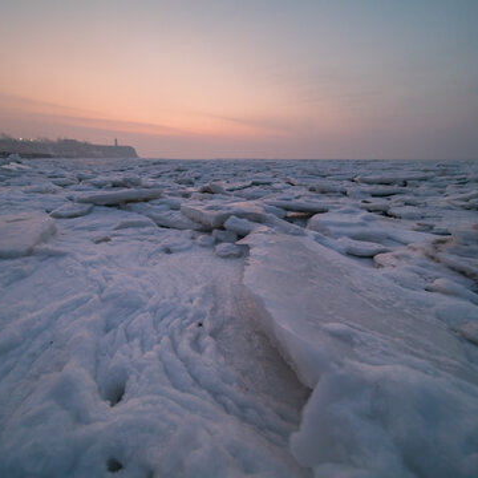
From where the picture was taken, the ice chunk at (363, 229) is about 139.6 inches away.
